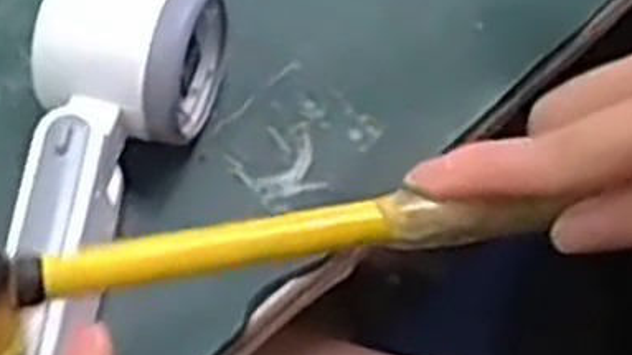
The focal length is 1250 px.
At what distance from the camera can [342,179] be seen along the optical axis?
1.463 ft

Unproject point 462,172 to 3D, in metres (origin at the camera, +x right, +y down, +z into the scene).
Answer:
(0.041, -0.001, 0.348)

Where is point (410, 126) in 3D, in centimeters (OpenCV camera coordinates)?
(3.4, -1.9, 45.8)

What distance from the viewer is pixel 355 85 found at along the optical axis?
1.521 feet

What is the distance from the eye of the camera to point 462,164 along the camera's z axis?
349 millimetres

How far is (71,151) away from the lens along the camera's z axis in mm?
397

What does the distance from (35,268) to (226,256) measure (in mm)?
52

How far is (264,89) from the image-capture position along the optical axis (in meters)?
0.465

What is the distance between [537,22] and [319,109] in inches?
3.63

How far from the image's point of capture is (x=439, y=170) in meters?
0.350

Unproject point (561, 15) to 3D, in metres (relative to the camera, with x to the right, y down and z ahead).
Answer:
(0.094, -0.062, 0.484)

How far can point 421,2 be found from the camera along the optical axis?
0.477m

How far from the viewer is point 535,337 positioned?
528mm

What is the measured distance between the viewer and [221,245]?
343 millimetres

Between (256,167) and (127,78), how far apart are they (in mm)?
61

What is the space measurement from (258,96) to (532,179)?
0.484 ft
